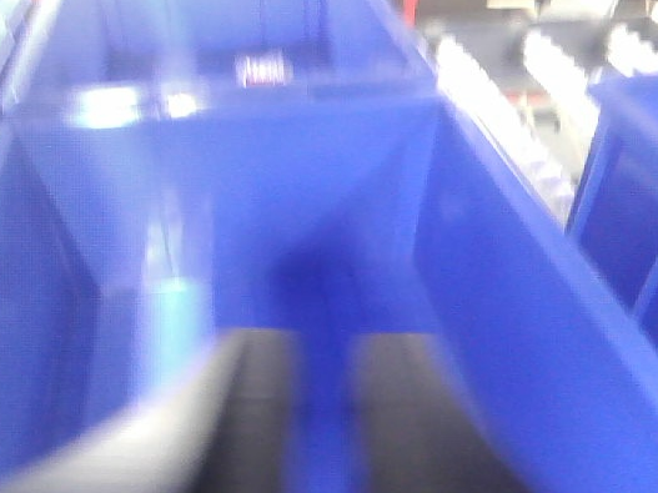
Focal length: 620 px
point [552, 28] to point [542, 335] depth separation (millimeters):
707
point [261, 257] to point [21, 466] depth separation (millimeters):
174
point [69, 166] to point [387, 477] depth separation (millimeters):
381
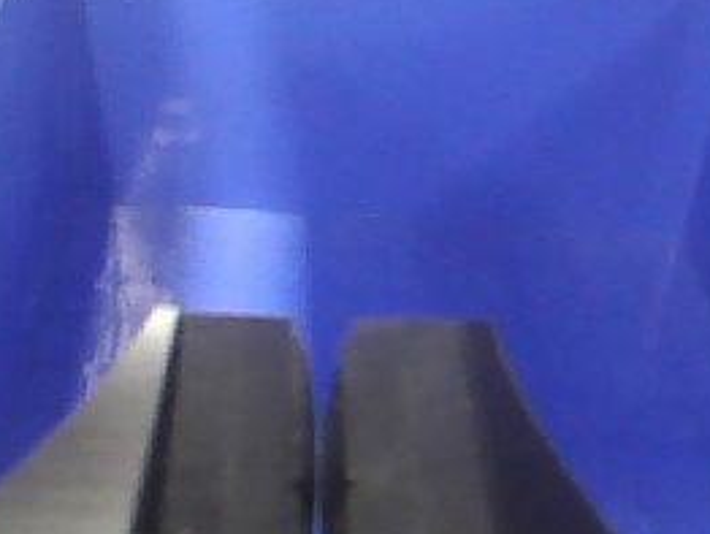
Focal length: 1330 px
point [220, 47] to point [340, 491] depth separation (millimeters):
523
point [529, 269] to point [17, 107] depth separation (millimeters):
166
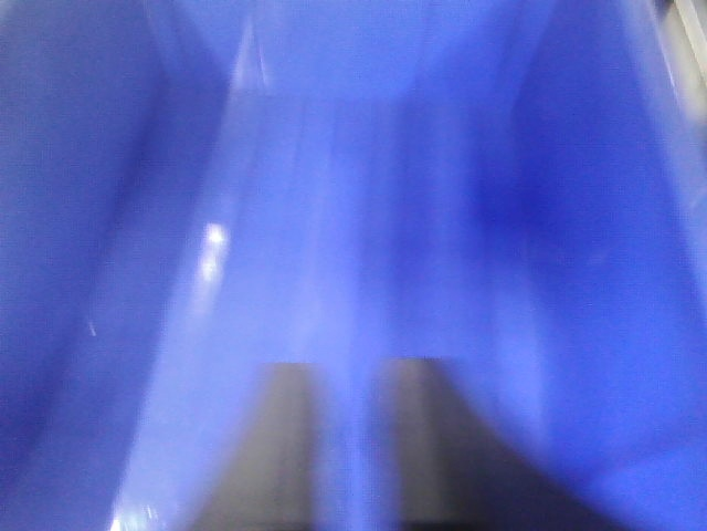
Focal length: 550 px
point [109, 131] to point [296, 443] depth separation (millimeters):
311
